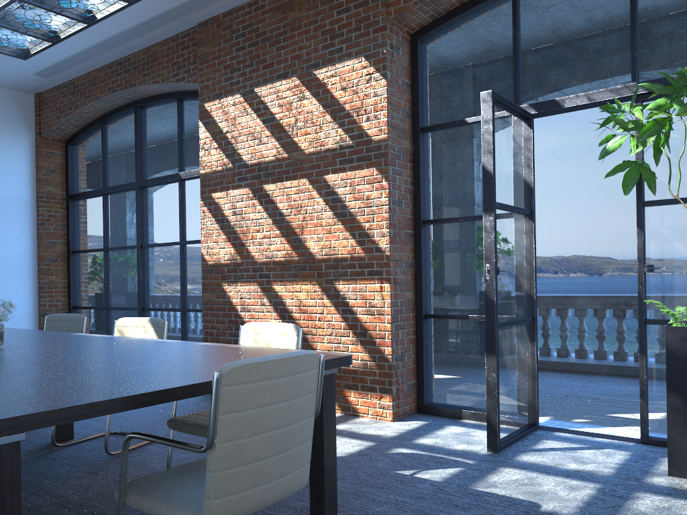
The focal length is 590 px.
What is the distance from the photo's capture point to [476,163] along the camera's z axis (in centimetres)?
499

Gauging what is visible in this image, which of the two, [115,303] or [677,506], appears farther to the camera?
[115,303]

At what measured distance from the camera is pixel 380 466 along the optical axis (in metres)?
3.78

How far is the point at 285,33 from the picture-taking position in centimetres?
564

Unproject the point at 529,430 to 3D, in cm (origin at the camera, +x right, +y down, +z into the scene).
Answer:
(140, 112, 447)

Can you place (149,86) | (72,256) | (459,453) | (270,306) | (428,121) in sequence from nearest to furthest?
(459,453), (428,121), (270,306), (149,86), (72,256)

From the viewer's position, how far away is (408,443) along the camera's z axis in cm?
430

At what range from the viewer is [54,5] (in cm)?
598

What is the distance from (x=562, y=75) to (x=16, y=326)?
305 inches

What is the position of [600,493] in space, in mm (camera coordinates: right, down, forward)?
(1396, 1158, 3235)

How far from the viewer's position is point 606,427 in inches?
183

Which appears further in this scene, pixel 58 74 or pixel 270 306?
pixel 58 74

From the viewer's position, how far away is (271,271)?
5.79 metres

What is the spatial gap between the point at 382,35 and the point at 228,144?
2.02 metres

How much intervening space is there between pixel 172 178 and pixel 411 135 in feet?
11.4

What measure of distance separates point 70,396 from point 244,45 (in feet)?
15.9

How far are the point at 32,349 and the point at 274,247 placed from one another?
2637 mm

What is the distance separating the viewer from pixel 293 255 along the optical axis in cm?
561

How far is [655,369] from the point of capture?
13.7 feet

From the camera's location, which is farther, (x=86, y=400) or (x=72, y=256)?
(x=72, y=256)

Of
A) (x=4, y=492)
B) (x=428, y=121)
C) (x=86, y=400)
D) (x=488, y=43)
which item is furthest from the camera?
(x=428, y=121)

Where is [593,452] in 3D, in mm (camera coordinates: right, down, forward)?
(1684, 1153, 4006)

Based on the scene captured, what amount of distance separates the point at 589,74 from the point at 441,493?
322cm
